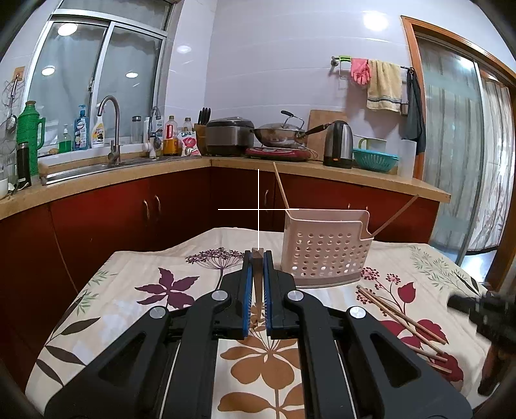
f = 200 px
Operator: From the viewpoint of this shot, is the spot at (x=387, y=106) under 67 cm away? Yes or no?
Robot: No.
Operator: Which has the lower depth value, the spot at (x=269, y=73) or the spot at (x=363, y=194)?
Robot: The spot at (x=363, y=194).
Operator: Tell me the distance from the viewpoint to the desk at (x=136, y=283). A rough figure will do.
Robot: 33 cm.
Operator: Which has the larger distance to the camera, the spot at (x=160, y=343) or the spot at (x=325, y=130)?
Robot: The spot at (x=325, y=130).
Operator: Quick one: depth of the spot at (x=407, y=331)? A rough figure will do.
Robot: 22 cm.
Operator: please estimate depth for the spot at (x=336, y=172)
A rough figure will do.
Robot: 72 cm.
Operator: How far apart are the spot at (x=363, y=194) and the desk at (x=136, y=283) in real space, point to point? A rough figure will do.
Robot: 78 cm.
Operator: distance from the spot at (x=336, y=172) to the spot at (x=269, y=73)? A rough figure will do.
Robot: 105 cm.
